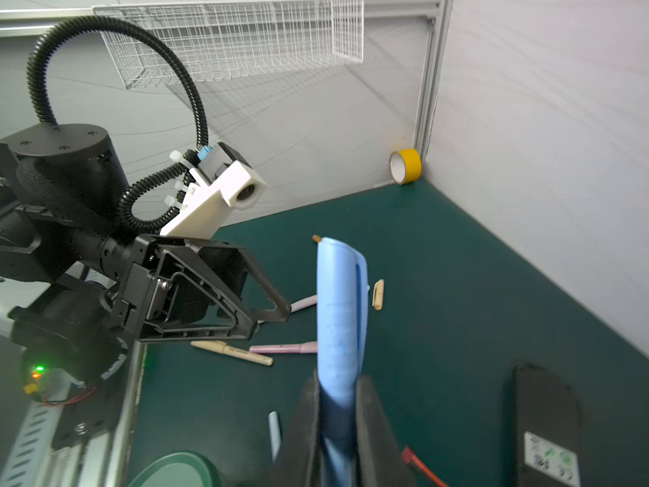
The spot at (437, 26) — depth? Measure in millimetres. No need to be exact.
607
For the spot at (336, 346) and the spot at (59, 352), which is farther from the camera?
spot at (59, 352)
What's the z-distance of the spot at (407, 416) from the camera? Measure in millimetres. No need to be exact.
362
